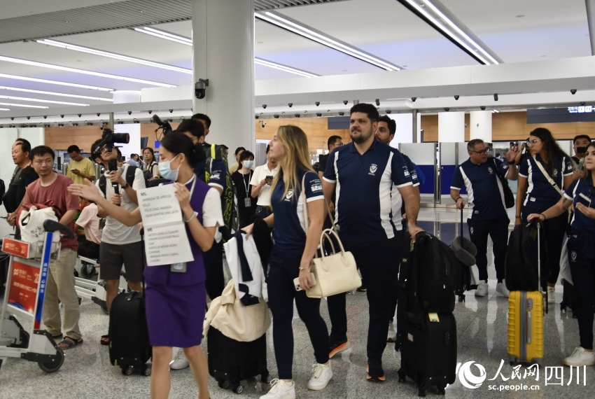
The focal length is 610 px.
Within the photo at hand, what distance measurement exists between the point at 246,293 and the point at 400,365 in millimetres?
1243

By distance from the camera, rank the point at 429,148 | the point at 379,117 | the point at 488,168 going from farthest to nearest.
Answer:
the point at 429,148, the point at 488,168, the point at 379,117

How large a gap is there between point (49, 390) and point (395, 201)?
2603 millimetres

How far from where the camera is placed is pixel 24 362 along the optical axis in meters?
4.47

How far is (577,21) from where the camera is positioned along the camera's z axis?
10.9 metres

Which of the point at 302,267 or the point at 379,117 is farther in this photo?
the point at 379,117

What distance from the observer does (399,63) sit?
15328 millimetres

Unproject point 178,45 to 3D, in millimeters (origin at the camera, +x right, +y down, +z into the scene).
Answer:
(-2553, -3306, 13094)

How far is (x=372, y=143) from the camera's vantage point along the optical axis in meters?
3.97

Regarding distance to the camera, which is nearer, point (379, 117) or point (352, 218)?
point (352, 218)

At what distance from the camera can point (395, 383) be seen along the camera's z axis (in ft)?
12.8

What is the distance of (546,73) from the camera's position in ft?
41.2

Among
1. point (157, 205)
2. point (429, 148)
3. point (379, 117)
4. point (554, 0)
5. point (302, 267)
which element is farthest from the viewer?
point (429, 148)

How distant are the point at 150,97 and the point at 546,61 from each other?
35.7 ft

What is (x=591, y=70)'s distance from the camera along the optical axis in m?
12.4

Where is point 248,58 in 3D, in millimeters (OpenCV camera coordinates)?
(-684, -1954, 8430)

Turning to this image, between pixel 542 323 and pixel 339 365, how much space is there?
141cm

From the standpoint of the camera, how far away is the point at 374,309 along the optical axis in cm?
390

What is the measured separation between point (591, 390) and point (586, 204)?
49.1 inches

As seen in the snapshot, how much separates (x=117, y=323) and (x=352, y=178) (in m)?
1.83

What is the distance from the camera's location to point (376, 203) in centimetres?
385

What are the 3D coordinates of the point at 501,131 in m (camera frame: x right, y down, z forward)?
(9.20, -3.05, 27.44)
